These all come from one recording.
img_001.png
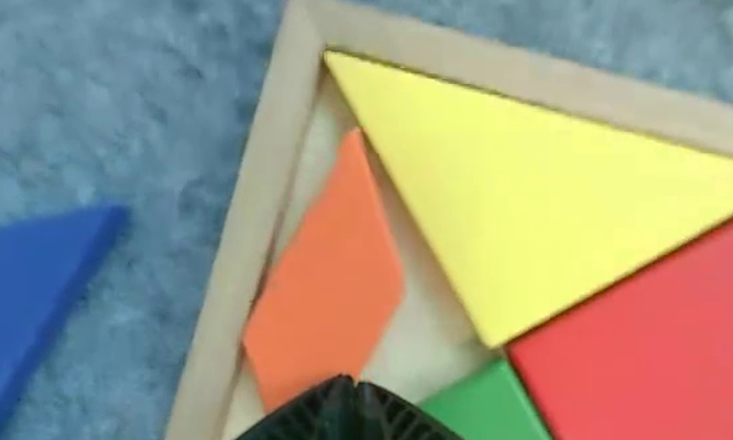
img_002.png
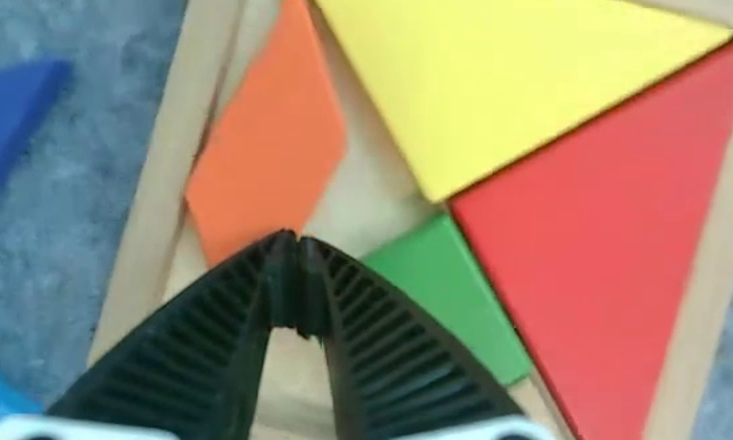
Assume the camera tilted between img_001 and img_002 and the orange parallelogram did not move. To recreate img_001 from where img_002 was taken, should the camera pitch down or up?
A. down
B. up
B
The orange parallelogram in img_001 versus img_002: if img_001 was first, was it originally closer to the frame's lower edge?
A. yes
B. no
A
